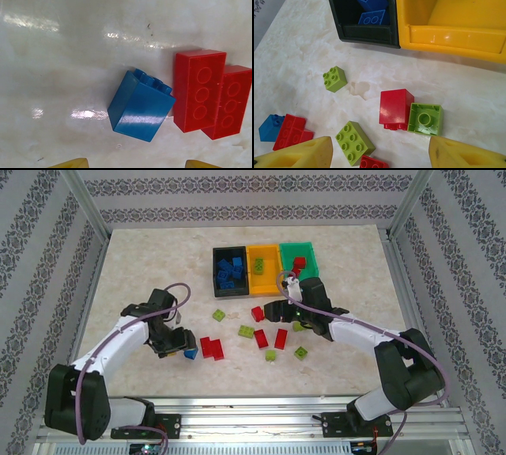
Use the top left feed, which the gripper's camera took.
Prompt: With depth held fixed, what translation aligns the gripper with the blue brick located at <140, 106>?
Response: right by 0.002 m, then up by 0.021 m

Prompt: How far ahead, along the approach direction, is the blue brick located at <140, 106> from the gripper fingers?
Response: 0.033 m

